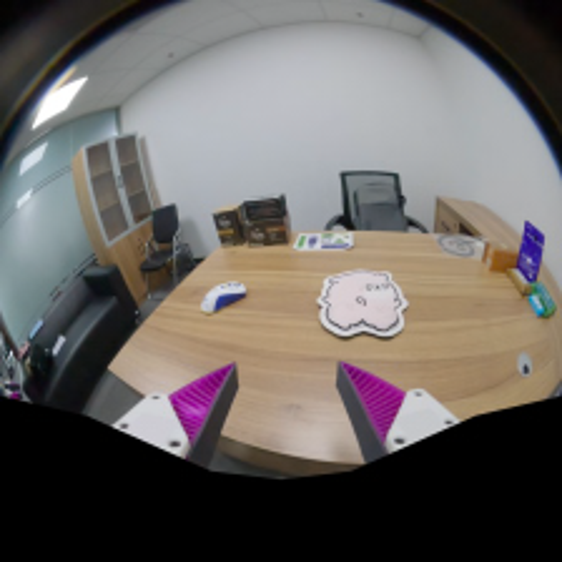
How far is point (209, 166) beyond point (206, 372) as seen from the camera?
5.2 feet
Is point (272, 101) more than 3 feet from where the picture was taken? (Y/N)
Y
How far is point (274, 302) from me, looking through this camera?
1.7 feet
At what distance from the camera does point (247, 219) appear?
2.6 feet
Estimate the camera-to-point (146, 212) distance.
7.2 feet
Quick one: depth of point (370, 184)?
4.1 feet
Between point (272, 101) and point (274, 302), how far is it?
6.0 feet
